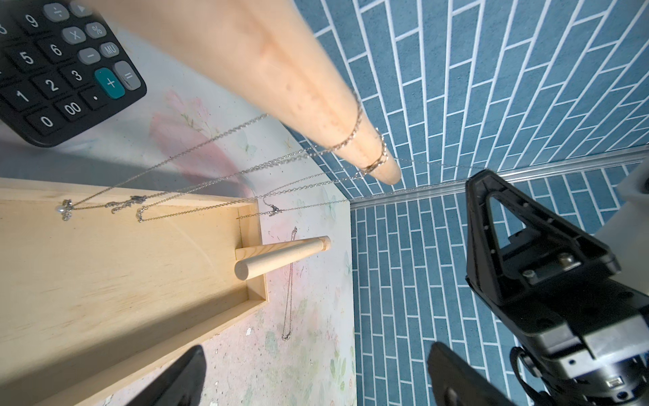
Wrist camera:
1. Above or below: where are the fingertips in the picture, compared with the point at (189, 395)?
above
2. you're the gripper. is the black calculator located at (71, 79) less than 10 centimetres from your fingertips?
no
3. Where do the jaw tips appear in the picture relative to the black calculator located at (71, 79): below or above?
below
